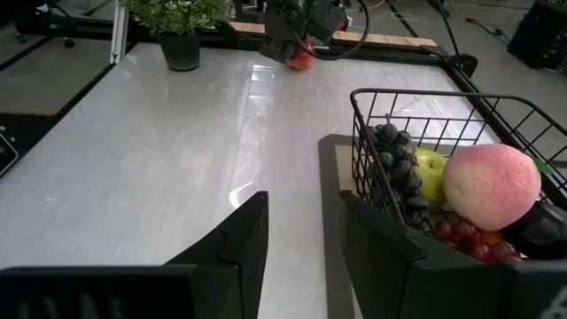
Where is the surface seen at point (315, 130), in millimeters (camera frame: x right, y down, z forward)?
(52, -44, 459)

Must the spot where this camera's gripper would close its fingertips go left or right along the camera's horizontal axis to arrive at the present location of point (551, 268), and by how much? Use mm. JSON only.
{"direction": "right", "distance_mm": 23}

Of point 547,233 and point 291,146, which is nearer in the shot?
point 547,233

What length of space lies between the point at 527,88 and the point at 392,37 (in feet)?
7.533

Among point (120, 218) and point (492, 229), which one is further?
point (120, 218)

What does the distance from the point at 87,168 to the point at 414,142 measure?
46.4 centimetres

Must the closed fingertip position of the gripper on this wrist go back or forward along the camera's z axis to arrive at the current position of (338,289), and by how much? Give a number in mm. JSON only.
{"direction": "forward", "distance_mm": 172}

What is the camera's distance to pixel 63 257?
28.5 cm

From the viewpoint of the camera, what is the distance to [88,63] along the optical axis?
221.3cm

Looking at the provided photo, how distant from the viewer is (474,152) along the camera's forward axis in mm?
268

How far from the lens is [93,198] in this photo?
0.339 m

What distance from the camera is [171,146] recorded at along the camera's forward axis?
41.2 centimetres

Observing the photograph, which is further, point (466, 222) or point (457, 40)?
point (457, 40)

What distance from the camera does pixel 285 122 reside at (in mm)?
470

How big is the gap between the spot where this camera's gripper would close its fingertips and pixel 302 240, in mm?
220

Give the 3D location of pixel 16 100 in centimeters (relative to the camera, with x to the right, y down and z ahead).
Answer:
(-167.8, -36.5, 182.4)

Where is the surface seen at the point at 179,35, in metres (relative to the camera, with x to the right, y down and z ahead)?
(-0.178, -0.214, 0.502)

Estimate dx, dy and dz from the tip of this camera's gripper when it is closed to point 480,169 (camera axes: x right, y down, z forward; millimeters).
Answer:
(166, -9, 148)

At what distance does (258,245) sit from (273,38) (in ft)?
1.441

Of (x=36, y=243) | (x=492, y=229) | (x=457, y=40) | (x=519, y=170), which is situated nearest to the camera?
(x=519, y=170)

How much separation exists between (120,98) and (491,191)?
1.728 ft

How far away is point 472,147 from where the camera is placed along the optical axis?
0.905 ft

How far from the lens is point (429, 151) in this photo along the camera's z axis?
1.123 feet

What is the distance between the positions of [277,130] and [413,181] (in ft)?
0.753

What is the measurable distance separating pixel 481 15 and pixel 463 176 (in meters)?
4.167

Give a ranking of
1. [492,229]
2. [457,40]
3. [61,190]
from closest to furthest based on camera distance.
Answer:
[492,229], [61,190], [457,40]

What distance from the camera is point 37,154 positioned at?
38.2 centimetres
